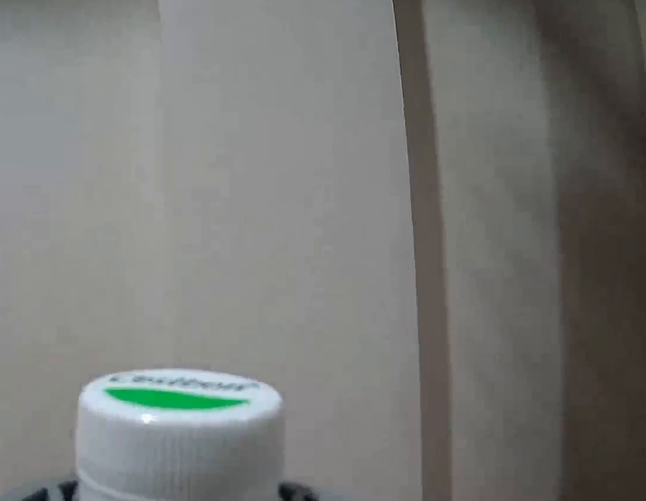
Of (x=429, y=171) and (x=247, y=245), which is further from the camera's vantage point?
(x=429, y=171)

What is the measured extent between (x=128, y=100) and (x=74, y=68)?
156 mm

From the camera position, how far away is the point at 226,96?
3.945 ft

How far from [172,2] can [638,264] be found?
53.13 inches

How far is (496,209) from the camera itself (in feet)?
5.067

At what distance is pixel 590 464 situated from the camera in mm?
1580

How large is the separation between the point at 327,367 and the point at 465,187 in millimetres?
605

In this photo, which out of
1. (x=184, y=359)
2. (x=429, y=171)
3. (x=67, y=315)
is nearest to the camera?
(x=184, y=359)

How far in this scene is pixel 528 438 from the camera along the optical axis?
154.0 centimetres

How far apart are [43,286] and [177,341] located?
1.286ft

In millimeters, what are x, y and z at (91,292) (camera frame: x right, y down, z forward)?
(-535, 94, 1289)

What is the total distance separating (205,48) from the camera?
1.196 meters

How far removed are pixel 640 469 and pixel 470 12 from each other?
4.263ft

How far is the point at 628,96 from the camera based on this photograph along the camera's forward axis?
64.97 inches

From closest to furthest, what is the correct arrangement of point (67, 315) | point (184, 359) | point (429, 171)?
1. point (184, 359)
2. point (67, 315)
3. point (429, 171)

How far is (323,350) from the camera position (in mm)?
1227

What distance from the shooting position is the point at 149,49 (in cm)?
134.4

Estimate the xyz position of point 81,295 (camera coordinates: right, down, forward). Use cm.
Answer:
(-55.8, 9.9, 128.3)

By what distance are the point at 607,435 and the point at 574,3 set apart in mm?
1147

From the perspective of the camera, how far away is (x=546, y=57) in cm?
160.0

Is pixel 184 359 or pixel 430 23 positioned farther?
pixel 430 23

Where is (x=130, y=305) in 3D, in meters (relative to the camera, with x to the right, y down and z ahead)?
(-0.444, 0.126, 1.308)
